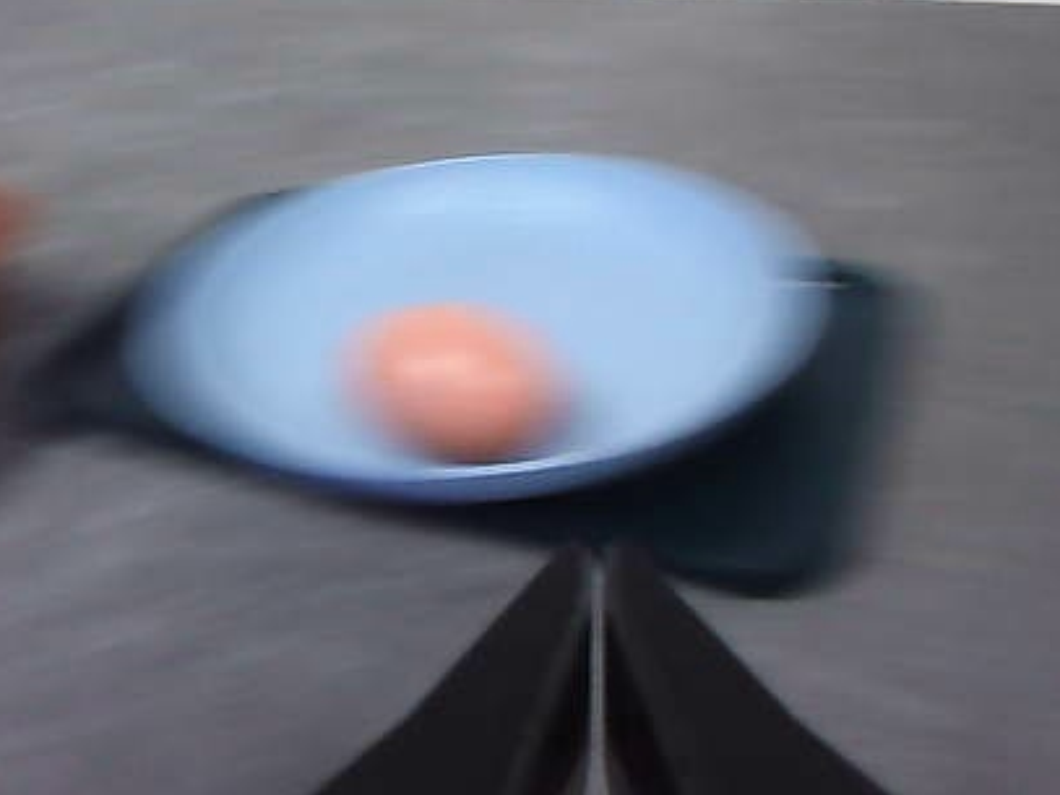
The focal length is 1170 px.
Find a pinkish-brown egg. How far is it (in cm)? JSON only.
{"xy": [451, 376], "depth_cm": 31.9}
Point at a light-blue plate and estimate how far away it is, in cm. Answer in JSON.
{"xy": [665, 290], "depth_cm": 40.1}
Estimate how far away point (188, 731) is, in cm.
26.8
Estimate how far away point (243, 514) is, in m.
0.331
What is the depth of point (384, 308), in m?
0.406
